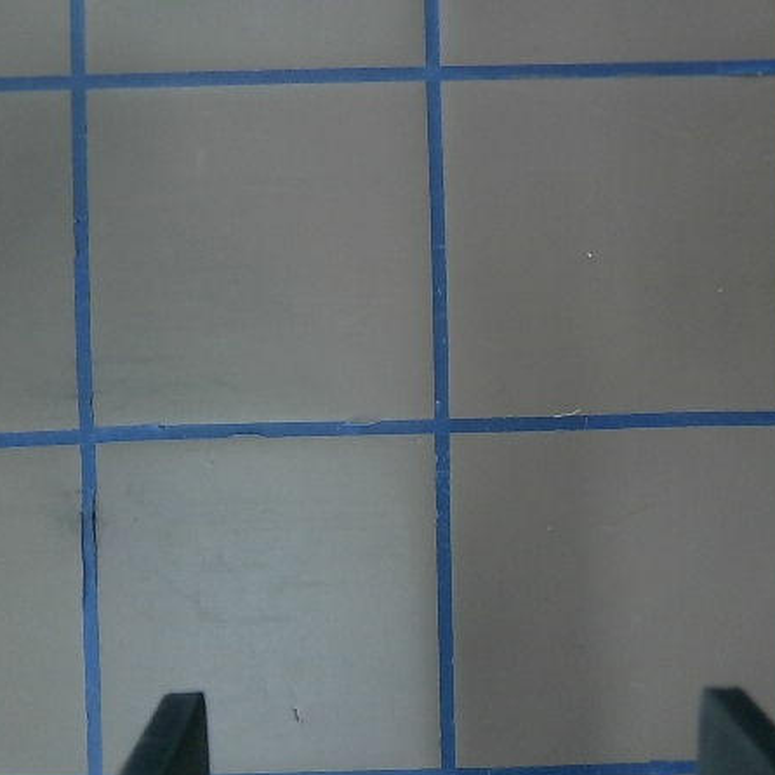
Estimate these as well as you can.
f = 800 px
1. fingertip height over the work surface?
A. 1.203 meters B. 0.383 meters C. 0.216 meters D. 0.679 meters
B.
